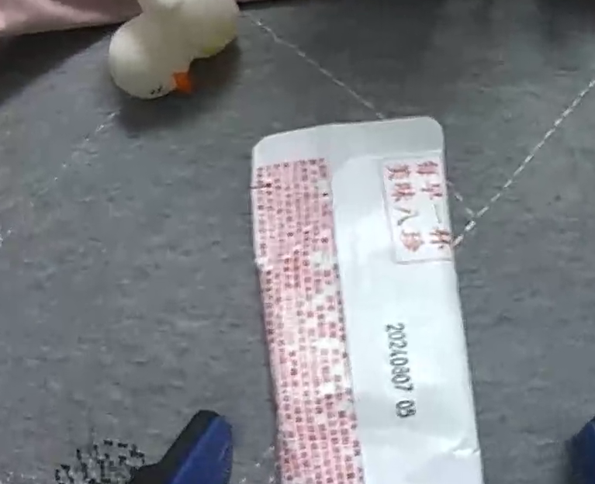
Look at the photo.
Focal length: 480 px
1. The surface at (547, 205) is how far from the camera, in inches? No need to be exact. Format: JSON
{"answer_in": 5}
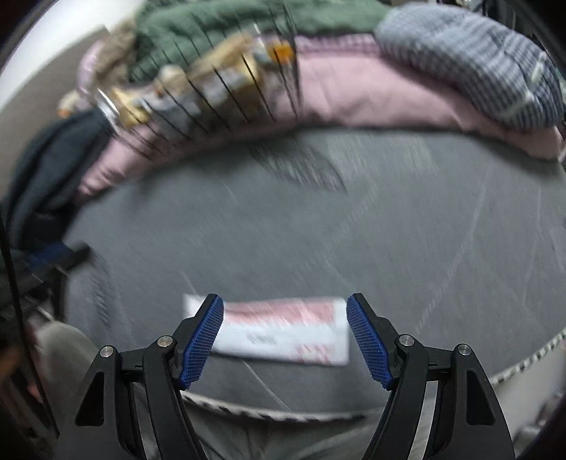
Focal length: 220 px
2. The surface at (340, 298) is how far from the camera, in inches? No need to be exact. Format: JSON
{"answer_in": 7}
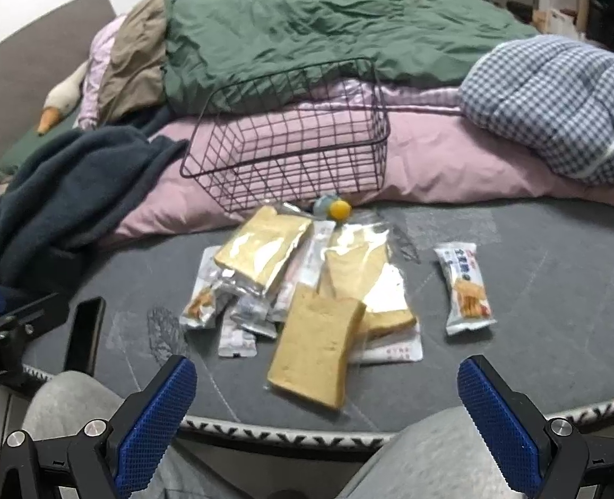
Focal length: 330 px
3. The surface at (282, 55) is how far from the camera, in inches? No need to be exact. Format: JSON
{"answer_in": 24}
